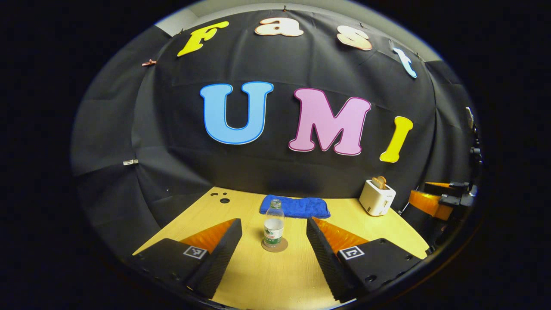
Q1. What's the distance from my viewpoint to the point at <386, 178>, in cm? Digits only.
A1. 65.5

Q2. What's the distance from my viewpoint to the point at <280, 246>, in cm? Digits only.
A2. 40.4

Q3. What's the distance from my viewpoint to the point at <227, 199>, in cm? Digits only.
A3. 67.9

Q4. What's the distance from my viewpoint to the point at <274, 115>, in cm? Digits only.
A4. 55.0

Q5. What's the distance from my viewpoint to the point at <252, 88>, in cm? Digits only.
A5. 50.0

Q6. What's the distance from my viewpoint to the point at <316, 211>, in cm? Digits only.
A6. 60.9

